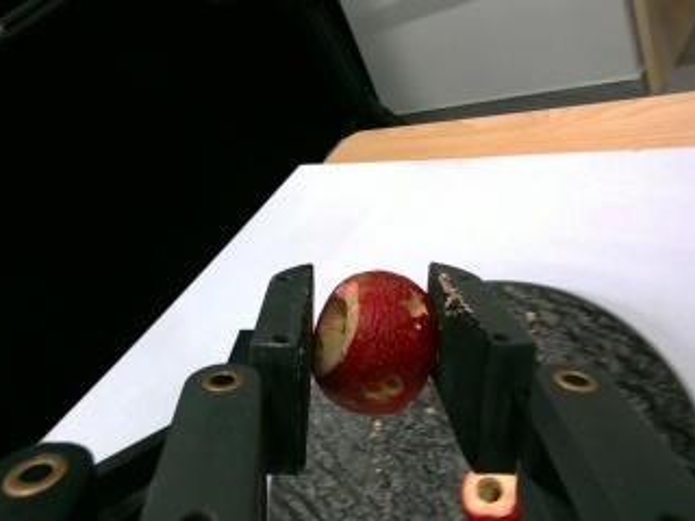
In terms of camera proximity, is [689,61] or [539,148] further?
[689,61]

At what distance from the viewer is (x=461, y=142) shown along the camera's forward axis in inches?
18.54

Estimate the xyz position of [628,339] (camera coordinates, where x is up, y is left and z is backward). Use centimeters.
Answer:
(-3.7, -12.9, -22.1)

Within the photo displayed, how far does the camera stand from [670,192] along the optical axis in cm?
29.2

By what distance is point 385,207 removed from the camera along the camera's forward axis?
44.8 centimetres

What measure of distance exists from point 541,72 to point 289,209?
1.050 metres

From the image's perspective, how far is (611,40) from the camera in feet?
3.842

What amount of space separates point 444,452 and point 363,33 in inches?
56.01

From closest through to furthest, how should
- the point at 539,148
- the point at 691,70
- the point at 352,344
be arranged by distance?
the point at 352,344
the point at 539,148
the point at 691,70

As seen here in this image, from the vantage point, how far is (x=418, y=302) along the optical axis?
0.299 feet

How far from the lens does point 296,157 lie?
1212 millimetres

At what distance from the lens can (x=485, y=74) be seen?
1.359 meters

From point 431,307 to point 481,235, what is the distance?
0.275 m

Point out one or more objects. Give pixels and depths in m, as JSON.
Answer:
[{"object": "plate", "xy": [622, 348], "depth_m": 0.221}]

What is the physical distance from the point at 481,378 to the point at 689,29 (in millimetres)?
1622

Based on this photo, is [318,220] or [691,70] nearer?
[318,220]

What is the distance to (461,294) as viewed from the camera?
0.283 ft

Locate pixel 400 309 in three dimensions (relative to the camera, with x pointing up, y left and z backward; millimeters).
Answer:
(-9, -10, -88)
